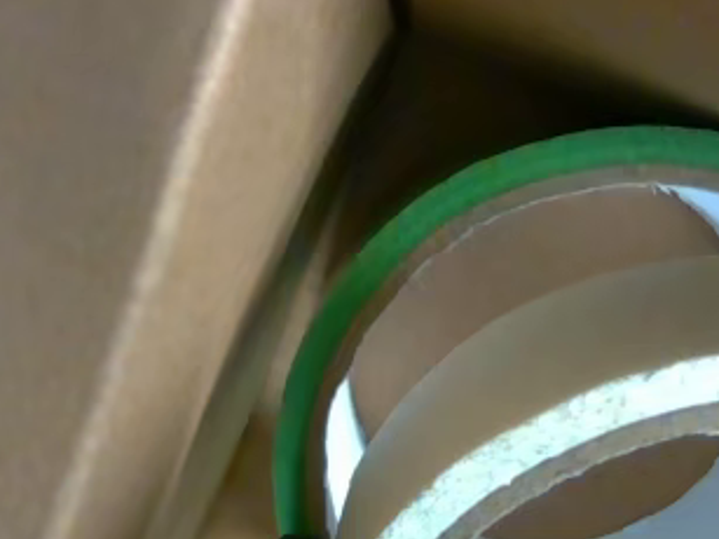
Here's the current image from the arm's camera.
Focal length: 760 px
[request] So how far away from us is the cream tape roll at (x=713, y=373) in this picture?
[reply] I'd estimate 6.5 centimetres.
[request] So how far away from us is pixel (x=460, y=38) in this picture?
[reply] I'd estimate 12.9 centimetres.
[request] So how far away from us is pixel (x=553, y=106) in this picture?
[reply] I'd estimate 13.7 centimetres.
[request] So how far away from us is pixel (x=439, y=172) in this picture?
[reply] I'd estimate 14.0 centimetres.
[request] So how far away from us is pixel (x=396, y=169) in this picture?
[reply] I'd estimate 14.0 centimetres.
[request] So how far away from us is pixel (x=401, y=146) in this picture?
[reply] I'd estimate 13.9 centimetres.
